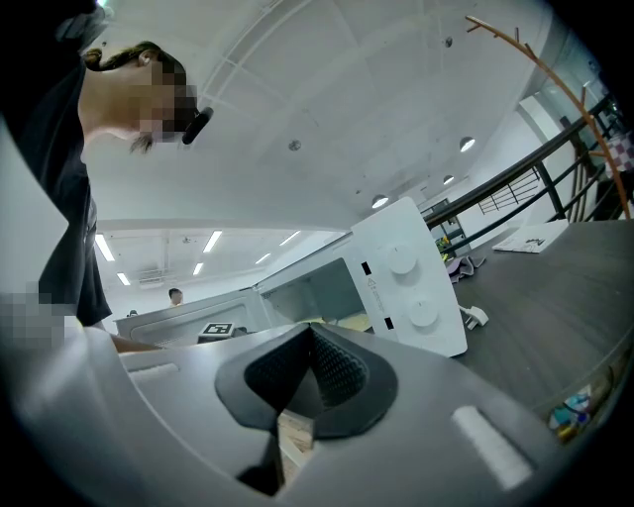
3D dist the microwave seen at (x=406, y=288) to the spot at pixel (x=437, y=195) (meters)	7.57
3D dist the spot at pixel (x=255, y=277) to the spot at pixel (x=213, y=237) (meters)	3.45
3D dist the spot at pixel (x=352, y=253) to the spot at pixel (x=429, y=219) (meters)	0.80
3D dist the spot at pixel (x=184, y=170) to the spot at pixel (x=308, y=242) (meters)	4.89
